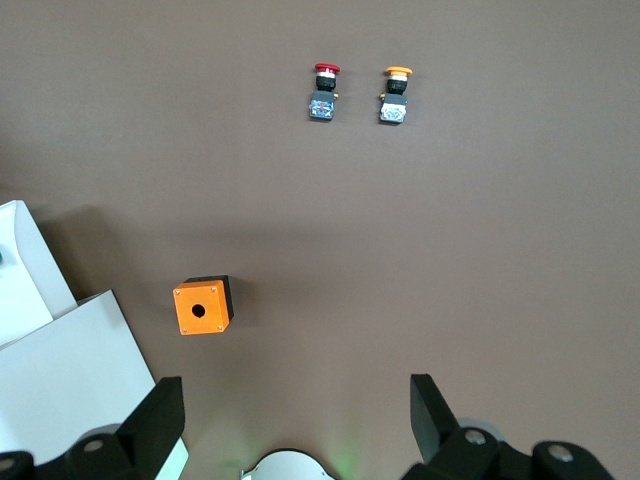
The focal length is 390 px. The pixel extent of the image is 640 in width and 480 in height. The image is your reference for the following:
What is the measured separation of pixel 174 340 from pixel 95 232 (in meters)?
0.232

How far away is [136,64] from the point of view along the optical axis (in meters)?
0.604

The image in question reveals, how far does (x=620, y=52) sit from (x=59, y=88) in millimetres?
865

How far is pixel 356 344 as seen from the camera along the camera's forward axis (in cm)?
67.7

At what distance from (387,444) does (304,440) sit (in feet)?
0.507

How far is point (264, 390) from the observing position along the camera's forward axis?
2.309ft

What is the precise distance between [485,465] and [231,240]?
593 millimetres

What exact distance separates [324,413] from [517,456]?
0.658 m

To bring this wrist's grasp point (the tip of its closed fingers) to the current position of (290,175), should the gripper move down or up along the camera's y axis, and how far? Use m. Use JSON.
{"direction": "up", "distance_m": 0.166}

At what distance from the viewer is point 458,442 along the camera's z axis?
0.337ft

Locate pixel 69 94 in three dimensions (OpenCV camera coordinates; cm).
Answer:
(-40.8, -23.7, 61.8)

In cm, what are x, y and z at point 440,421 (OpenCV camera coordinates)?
(3.5, 5.4, 11.5)

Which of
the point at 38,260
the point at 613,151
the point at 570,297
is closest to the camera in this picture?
the point at 38,260

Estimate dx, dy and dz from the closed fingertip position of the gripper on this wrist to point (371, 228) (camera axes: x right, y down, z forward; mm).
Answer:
(91, -81, 472)

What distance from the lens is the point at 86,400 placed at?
533 mm

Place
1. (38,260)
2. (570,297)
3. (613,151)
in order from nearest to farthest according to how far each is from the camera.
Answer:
(38,260) → (613,151) → (570,297)

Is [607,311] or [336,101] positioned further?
[607,311]

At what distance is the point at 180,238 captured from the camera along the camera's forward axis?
25.79 inches

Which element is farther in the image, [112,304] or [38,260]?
[112,304]

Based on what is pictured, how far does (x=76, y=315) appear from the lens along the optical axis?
57.0 centimetres

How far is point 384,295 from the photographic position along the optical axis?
657 millimetres

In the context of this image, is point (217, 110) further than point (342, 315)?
No

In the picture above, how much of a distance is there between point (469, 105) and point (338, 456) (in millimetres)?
658

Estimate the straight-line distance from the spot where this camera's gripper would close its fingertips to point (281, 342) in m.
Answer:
0.536

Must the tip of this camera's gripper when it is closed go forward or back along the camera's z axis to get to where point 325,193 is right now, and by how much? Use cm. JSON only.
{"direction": "forward", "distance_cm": 46.5}

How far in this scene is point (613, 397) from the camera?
0.672 meters

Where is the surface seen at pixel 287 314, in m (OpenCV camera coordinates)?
(-0.060, 0.127, 0.672)
